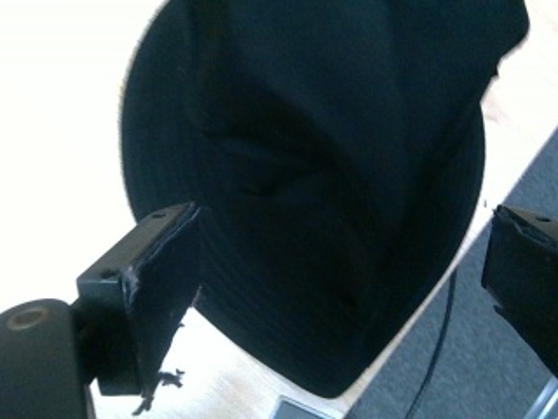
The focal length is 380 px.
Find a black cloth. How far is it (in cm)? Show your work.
Location: (304, 116)
Edges: (129, 198), (476, 198)
Apparent size = 476 - 129 = 347 px
Actual size ≈ 23.6 cm
Depth = focal length * actual size / apparent size = 380 * 23.6 / 347 = 25.8 cm
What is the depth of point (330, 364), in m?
0.243
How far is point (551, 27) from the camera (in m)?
0.302
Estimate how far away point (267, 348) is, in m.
0.240
